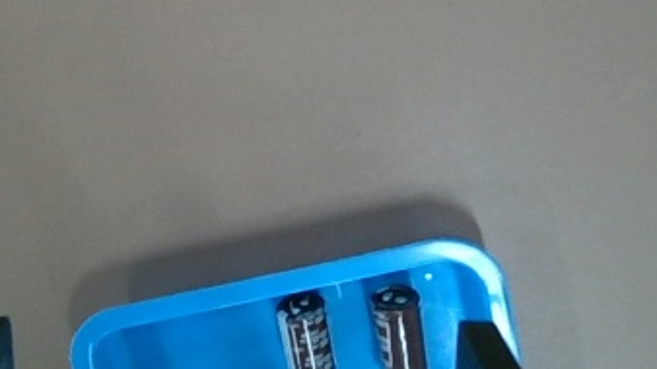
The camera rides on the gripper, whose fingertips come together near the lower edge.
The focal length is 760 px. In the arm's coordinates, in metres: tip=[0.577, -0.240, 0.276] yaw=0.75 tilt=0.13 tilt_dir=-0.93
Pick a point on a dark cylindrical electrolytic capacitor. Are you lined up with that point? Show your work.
Dark cylindrical electrolytic capacitor: pixel (395, 305)
Spot straight below the gripper: (271, 76)
Gap right in the picture ≈ 0.071 m
Gap up in the picture ≈ -0.135 m
Picture right, in the arm's axes = (cos(yaw), sin(yaw)) = (cos(0.75), sin(0.75)) = (0.732, 0.682)
Picture up, in the arm's axes = (-sin(yaw), cos(yaw)) = (-0.682, 0.732)
Move = gap right · picture right + gap up · picture up = 0.071 · (0.732, 0.682) + (-0.135) · (-0.682, 0.732) = (0.144, -0.050) m
Goal = tip + move = (0.577, -0.240) + (0.144, -0.050) = (0.721, -0.290) m
Distance to move = √(0.144² + (-0.050)²) = 0.152 m
Lined up (within 0.02 m)? 0.152 ≥ 0.02, so no
